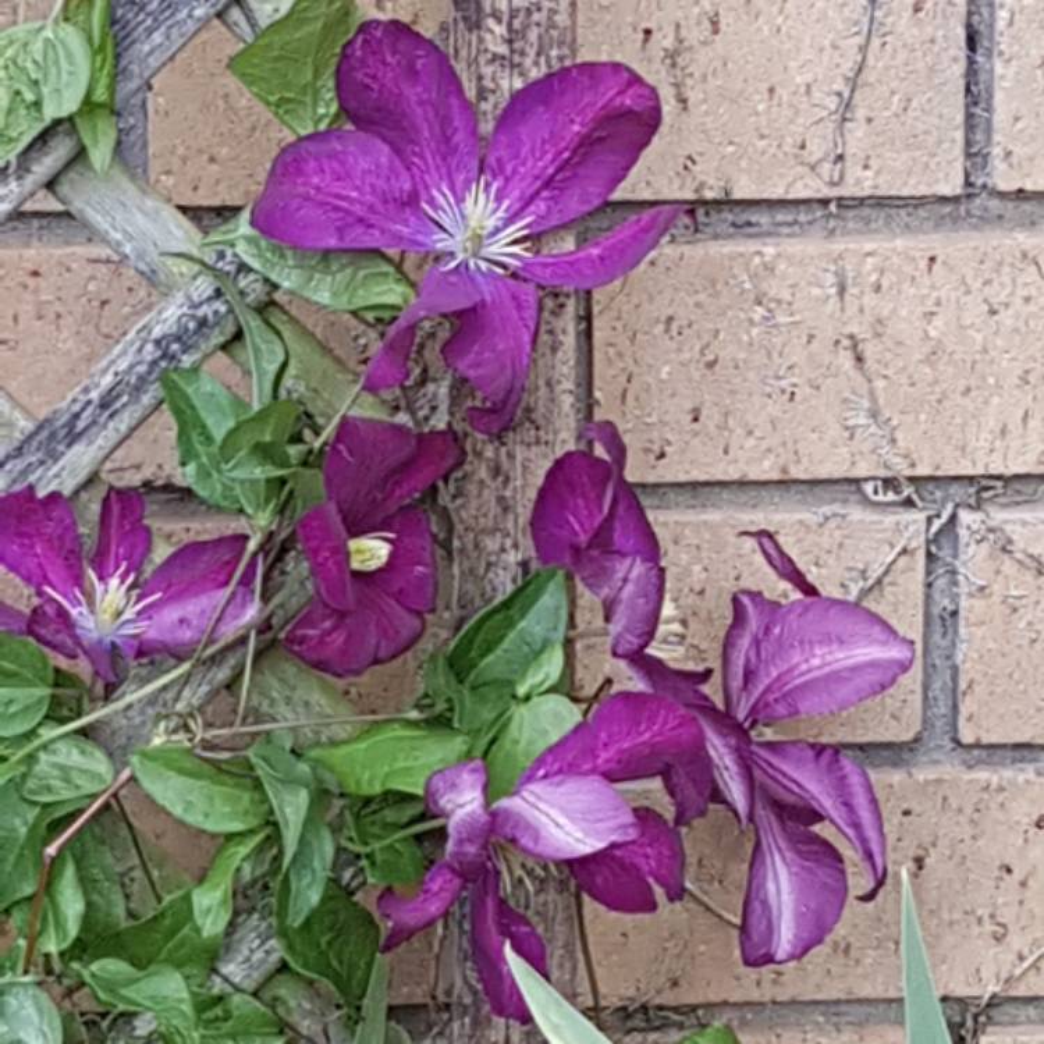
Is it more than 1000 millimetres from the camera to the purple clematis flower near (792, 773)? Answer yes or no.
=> no
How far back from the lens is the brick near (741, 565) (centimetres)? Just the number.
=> 84.8
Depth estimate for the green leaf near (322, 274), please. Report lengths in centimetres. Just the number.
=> 76.0
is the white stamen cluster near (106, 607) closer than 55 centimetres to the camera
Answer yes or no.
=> no
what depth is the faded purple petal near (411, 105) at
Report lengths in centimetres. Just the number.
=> 75.2
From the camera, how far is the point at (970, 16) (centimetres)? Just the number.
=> 83.5
